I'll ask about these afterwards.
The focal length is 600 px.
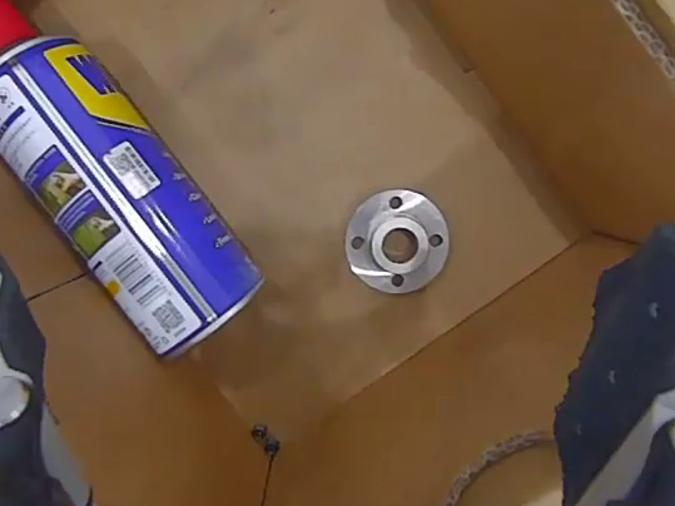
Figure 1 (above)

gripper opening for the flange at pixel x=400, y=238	5.8cm.
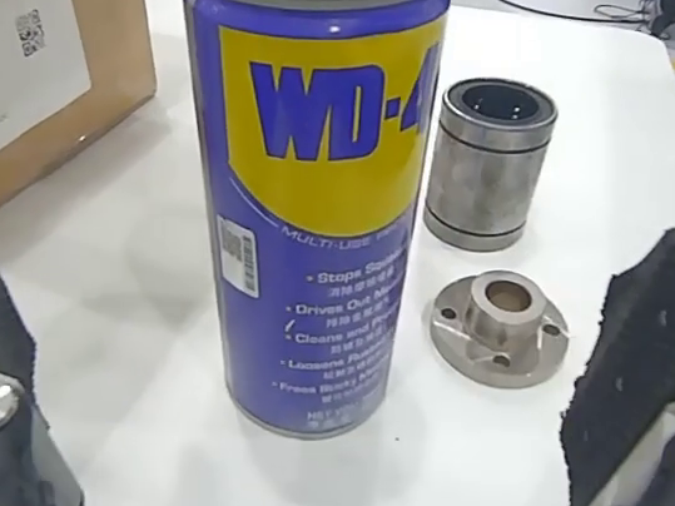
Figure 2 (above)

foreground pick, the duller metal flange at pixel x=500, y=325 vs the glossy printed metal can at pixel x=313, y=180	The glossy printed metal can.
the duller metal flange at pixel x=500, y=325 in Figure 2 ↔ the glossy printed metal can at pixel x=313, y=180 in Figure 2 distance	12.1cm.
